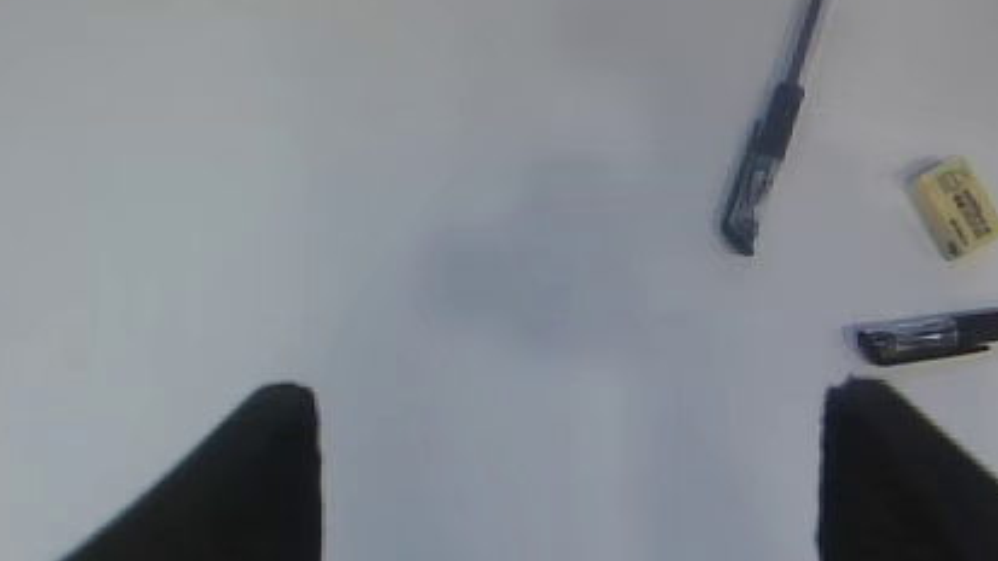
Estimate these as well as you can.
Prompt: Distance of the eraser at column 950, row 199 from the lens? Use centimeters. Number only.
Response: 43.0

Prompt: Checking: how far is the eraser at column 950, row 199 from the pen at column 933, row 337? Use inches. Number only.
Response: 2.0

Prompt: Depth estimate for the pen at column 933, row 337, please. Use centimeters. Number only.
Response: 41.4

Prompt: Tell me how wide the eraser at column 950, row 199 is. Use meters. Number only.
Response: 0.024

